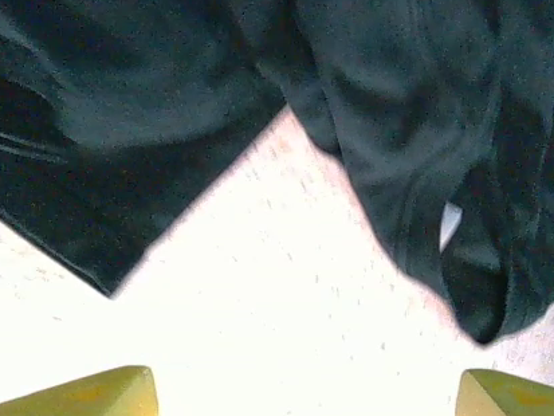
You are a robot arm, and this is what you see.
Can you estimate how far the surface at (193, 231) is from the surface at (391, 407)? Answer in millimetres.

176

Can you estimate how far the surface at (110, 122) is from the surface at (388, 259)? Answer in millimetres.

176

Can you estimate how far the surface at (474, 216) is from the surface at (81, 61)? Answer in millimetres.

234

Quick one: the surface at (81, 61) nearer the lens than the surface at (474, 216)?

Yes.

distance camera the surface at (24, 28)
Answer in millimetres.

204

